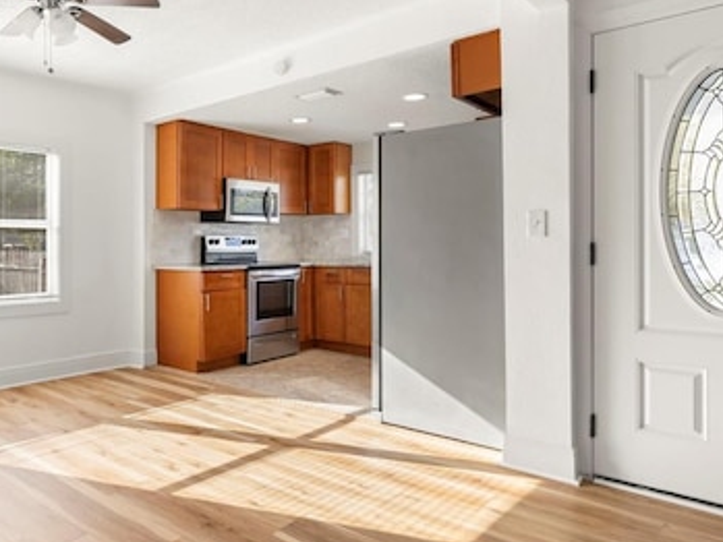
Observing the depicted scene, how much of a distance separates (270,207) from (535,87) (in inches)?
143

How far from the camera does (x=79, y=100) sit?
4652mm

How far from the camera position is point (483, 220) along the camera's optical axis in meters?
3.43

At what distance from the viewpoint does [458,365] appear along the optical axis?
354cm

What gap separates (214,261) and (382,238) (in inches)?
98.8

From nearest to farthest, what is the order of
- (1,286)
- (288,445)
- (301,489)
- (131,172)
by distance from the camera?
1. (301,489)
2. (288,445)
3. (1,286)
4. (131,172)

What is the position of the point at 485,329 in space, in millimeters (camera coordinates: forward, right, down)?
(3449, 638, 317)

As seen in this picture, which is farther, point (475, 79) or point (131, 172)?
point (131, 172)

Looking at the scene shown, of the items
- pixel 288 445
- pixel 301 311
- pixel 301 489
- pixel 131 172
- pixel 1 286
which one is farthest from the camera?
pixel 301 311

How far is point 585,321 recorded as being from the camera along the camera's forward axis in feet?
9.90

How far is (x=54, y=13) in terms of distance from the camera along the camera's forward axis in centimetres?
273

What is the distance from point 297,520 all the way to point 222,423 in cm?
136

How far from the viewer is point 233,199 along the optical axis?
565 centimetres

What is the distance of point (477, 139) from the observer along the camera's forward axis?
3.44 m

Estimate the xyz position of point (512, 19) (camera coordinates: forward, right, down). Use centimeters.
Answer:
(301, 69, -121)

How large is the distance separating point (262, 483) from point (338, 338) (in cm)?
359

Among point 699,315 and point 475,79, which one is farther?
point 475,79

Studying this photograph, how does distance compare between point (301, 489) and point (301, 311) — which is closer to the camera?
point (301, 489)

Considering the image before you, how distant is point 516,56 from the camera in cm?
301

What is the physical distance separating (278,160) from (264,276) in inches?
56.0

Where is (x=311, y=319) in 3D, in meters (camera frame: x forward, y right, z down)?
(6.47, -0.58, 0.52)

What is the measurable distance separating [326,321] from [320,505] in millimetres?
3888

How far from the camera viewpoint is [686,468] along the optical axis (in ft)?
9.36
